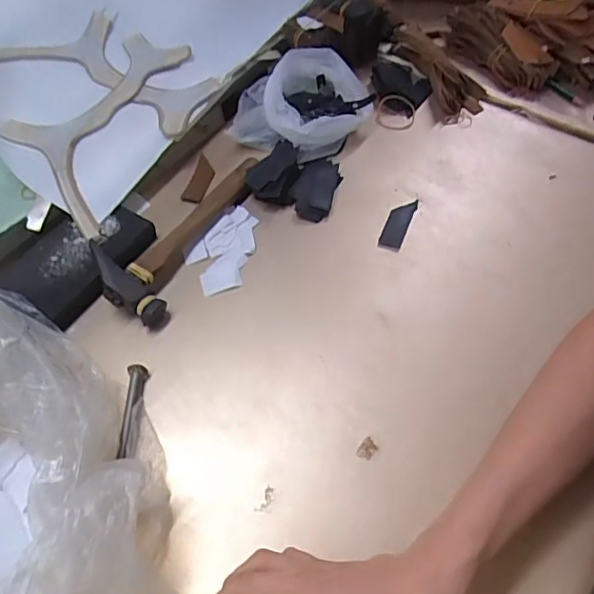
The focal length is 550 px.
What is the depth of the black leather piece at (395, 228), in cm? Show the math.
Opposite edges: (415, 199), (393, 250)
Actual span across the view ≈ 5.7 cm
Apparent span = √((415 − 393)² + (250 − 199)²) = 56 px
Distance from the camera = focal length × actual span ÷ apparent span = 550 × 5.7 ÷ 56 = 56.0 cm
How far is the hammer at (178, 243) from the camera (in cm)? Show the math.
Opposite edges: (253, 158), (144, 326)
Actual span across the view ≈ 20.0 cm
Apparent span = √((253 − 144)² + (326 − 158)²) = 200 px
Distance from the camera = focal length × actual span ÷ apparent span = 550 × 20.0 ÷ 200 = 55.0 cm
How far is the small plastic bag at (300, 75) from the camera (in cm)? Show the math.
Opposite edges: (236, 141), (334, 50)
Actual span across the view ≈ 15.1 cm
Apparent span = √((334 − 236)² + (141 − 50)²) = 134 px
Distance from the camera = focal length × actual span ÷ apparent span = 550 × 15.1 ÷ 134 = 62.0 cm
